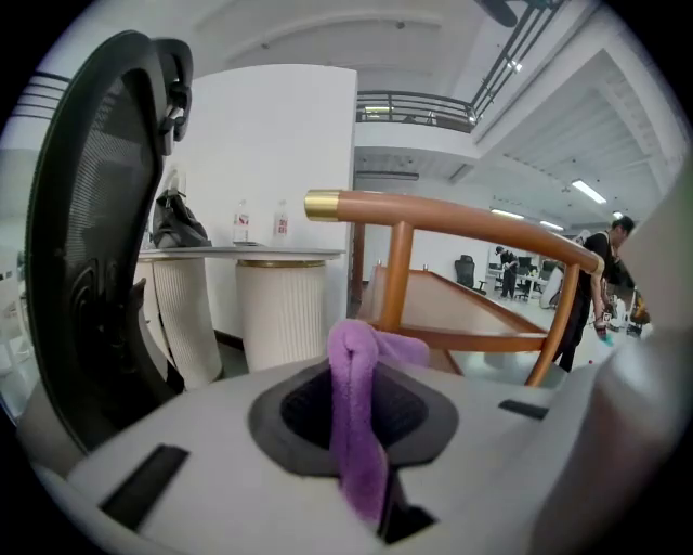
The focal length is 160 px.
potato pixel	no potato in this image
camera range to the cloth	8.7 cm
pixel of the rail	(455, 216)
